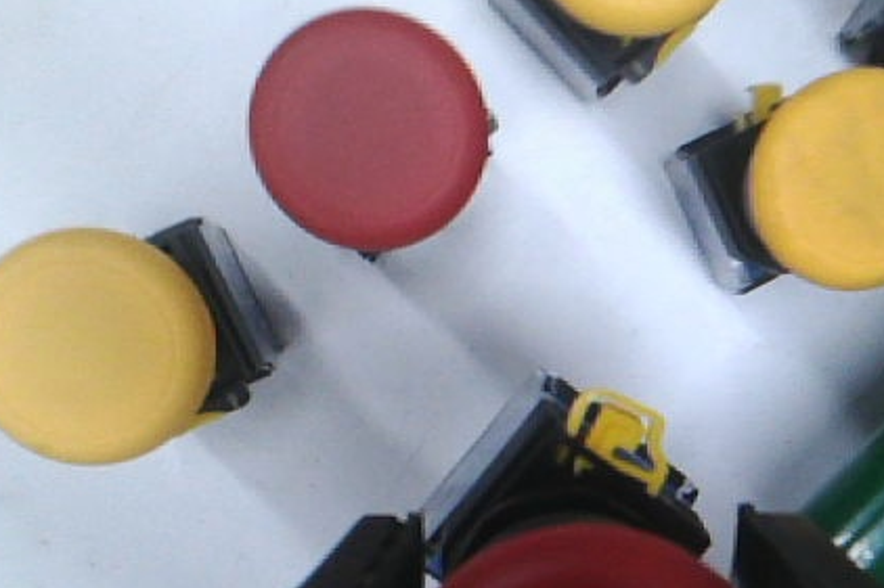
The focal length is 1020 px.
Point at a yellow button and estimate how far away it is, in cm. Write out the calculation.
Pixel: (86, 327)
Edge pixels: (90, 229), (90, 463)
Size in the image = 463 - 229 = 234 px
Real size ≈ 3.8 cm
Depth = focal length × real size / size in the image = 1020 × 3.8 / 234 = 16.6 cm
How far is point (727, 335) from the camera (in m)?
0.254
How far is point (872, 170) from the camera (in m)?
0.178
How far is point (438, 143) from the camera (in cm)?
16.8
